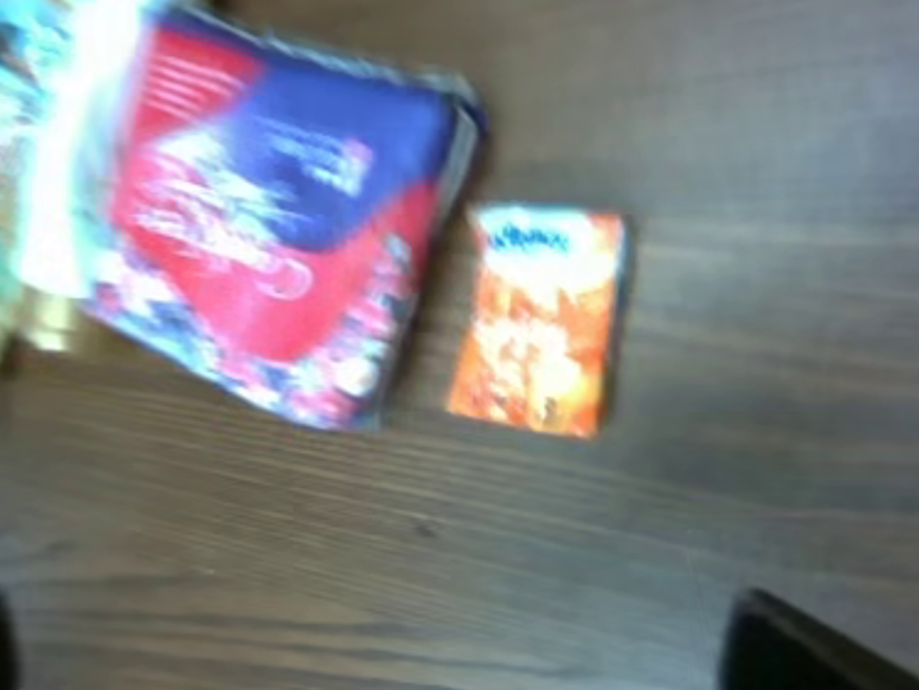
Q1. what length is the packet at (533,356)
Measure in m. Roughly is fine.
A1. 0.07 meters

